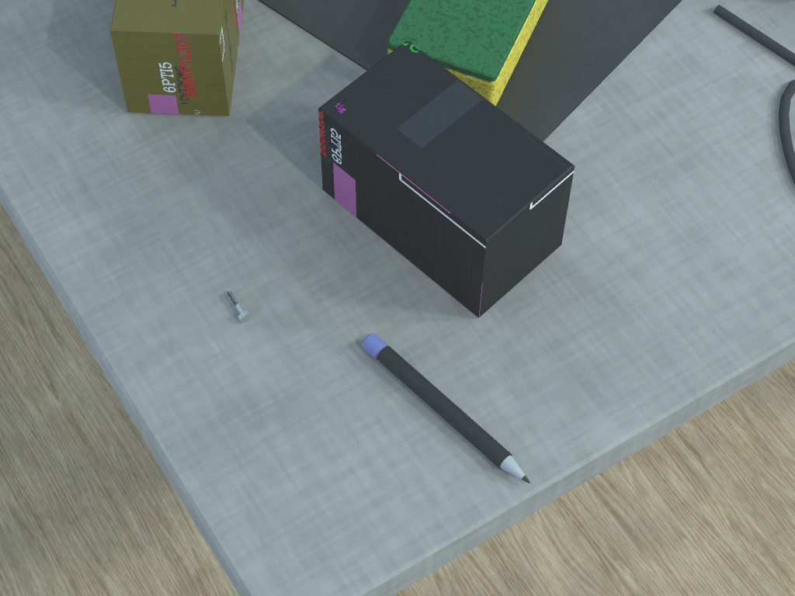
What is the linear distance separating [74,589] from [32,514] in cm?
9.4

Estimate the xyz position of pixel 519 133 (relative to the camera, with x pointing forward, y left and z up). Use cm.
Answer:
(84.1, -6.5, 8.7)

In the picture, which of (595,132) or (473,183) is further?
(595,132)

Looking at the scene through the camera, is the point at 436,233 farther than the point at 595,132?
No

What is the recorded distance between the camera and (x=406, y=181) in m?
0.83

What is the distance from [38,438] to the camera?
1.65 m

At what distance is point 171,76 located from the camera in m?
0.91

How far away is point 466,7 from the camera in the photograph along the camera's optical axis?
3.081 ft

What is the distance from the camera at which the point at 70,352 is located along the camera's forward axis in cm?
170.1

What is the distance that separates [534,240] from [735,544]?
828 millimetres

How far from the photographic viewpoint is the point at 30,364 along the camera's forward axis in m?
1.69

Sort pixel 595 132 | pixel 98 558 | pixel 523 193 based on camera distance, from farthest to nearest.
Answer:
1. pixel 98 558
2. pixel 595 132
3. pixel 523 193

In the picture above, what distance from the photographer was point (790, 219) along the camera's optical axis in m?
0.91

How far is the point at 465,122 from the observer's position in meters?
0.84

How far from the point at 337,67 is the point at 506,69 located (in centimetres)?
10.4

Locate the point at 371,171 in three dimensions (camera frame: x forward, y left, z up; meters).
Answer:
(0.851, 0.014, 0.068)

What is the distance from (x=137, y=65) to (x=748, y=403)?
96.0 centimetres
